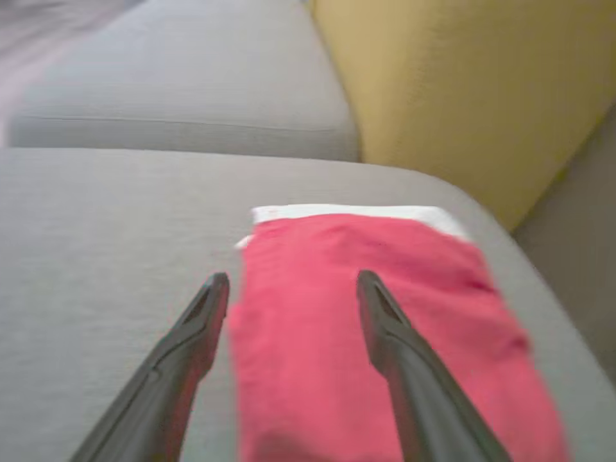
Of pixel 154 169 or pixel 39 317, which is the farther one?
pixel 154 169

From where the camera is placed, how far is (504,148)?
0.47m

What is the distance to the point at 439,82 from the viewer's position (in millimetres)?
418

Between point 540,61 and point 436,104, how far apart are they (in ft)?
0.39

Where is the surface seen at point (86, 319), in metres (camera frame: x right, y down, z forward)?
(-0.129, 0.051, 0.171)

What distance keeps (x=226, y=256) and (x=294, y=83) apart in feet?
1.46

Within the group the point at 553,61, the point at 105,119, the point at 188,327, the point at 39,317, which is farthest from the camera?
the point at 105,119

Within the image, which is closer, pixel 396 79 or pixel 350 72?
pixel 396 79

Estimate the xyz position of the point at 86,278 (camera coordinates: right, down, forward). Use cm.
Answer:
(-14.1, 3.0, 19.0)

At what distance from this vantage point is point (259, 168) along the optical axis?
33.2cm

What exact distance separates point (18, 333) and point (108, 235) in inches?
3.28

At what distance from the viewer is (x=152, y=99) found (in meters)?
0.47

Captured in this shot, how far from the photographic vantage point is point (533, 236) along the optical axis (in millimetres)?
581

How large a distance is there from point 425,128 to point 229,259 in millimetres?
357

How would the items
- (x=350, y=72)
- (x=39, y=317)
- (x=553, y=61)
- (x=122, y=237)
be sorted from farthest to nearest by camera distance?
(x=350, y=72), (x=553, y=61), (x=122, y=237), (x=39, y=317)

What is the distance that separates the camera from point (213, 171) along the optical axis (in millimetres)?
312

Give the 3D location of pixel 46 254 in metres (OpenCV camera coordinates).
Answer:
(-0.175, 0.015, 0.198)

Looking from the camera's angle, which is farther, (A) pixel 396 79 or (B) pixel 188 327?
(A) pixel 396 79

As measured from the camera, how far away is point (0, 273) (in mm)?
181

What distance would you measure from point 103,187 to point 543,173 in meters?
0.60

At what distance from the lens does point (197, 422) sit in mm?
145

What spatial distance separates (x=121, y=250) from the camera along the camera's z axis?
21.2cm
